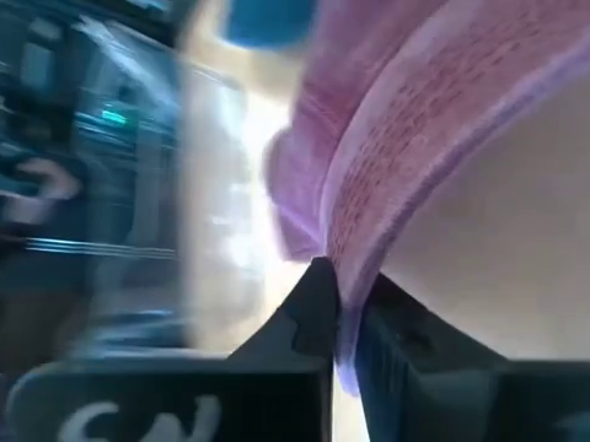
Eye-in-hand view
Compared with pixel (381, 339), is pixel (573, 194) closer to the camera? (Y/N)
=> N
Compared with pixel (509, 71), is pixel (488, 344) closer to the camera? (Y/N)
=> N
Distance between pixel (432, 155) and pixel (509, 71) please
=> 0.018 m
